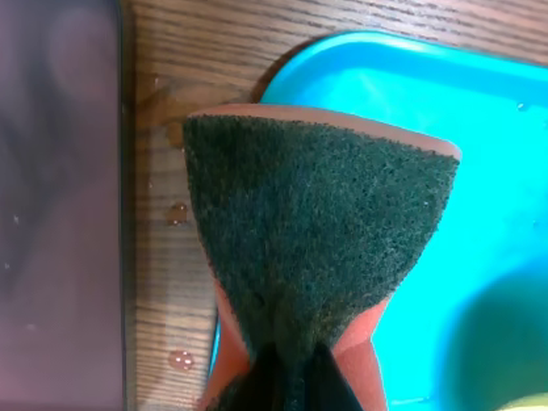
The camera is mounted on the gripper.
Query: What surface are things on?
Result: A brown wooden surface
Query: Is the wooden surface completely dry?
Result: No, it has drops of water on it.
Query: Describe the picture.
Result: A gripper holds a sponge with a dark green scouring side and an orange-pink edge over a bright blue tray on a wet wooden surface, with a dark flat object on the left.
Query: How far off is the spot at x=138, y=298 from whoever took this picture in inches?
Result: 9.4 inches
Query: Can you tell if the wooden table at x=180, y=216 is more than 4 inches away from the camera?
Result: yes
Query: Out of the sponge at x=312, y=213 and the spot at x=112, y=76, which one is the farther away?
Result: the spot at x=112, y=76
